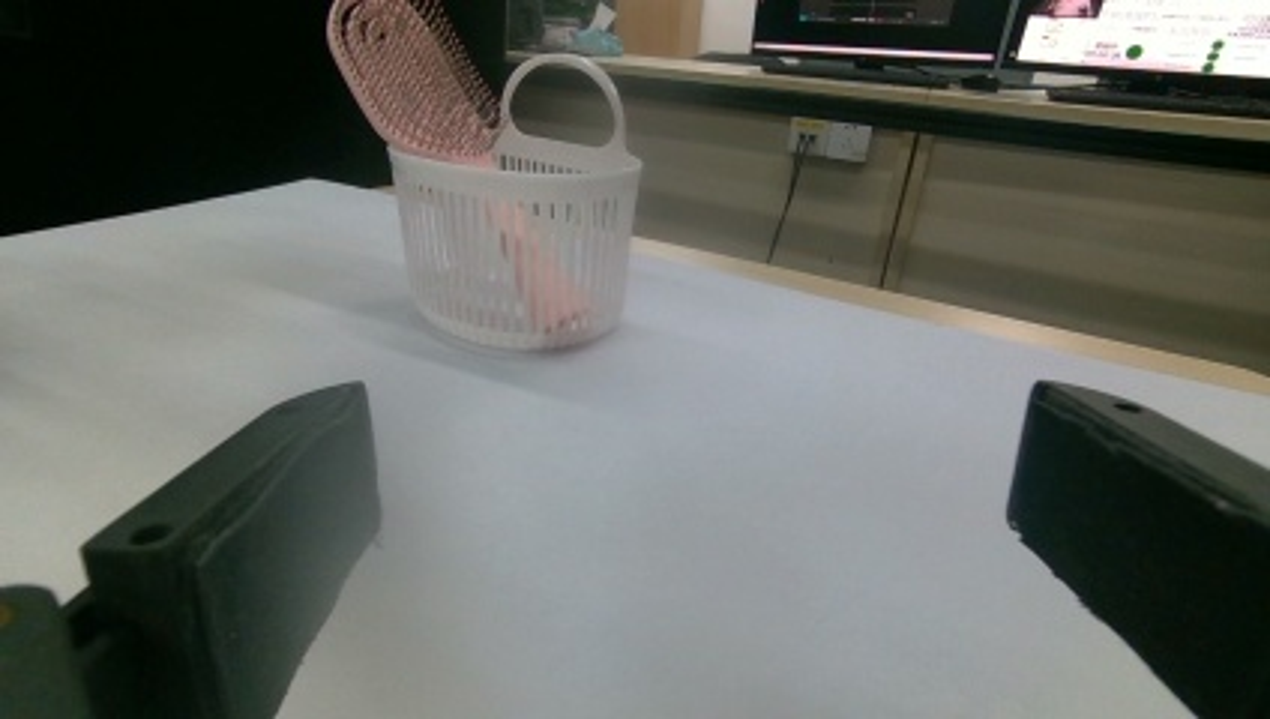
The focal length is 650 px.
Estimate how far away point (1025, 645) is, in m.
0.192
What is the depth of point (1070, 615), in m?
0.203
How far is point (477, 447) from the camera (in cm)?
26.8
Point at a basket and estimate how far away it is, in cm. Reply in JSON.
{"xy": [516, 220], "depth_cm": 30.5}
